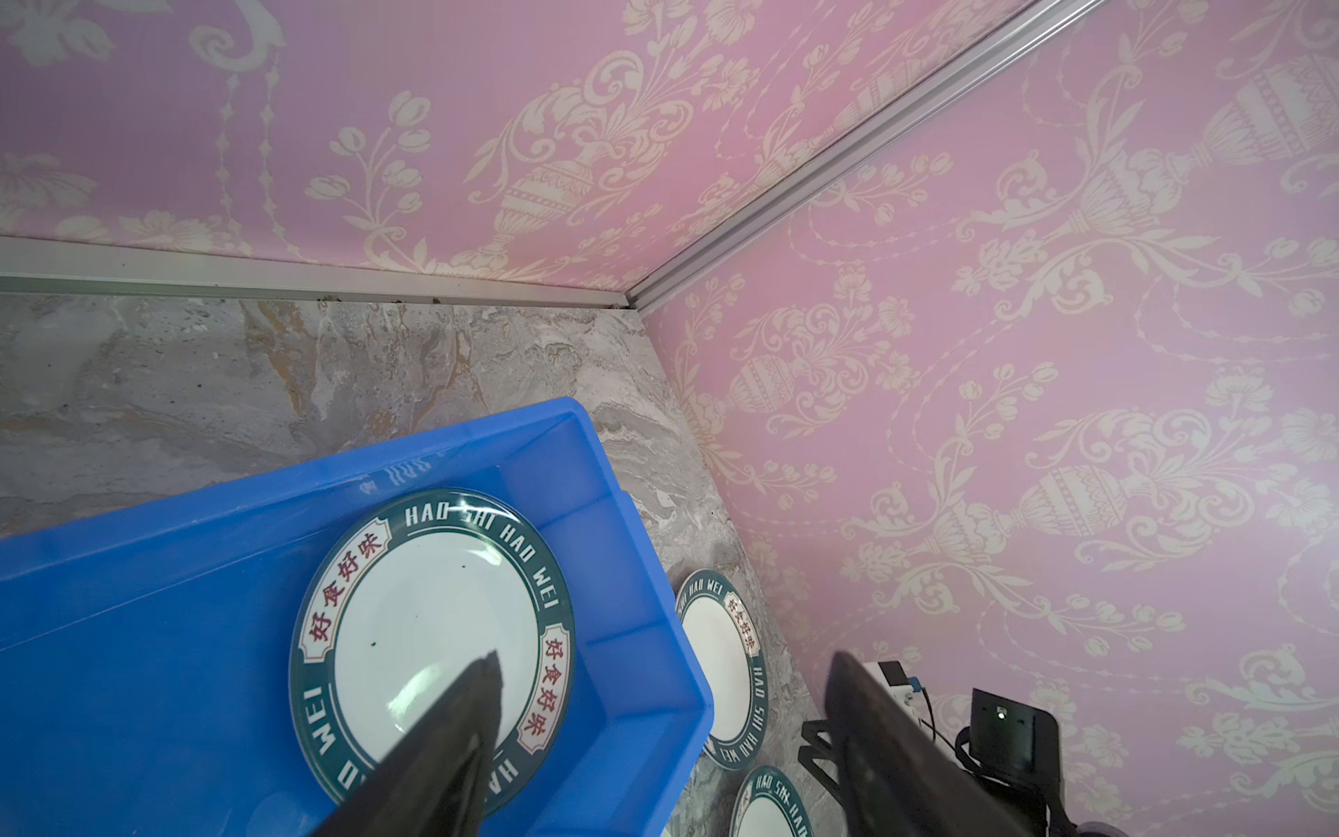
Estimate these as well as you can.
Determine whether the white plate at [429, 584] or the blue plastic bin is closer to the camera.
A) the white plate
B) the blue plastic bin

B

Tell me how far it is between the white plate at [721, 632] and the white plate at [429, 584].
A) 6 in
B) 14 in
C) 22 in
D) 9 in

B

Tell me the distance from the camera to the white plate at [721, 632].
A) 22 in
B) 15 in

A

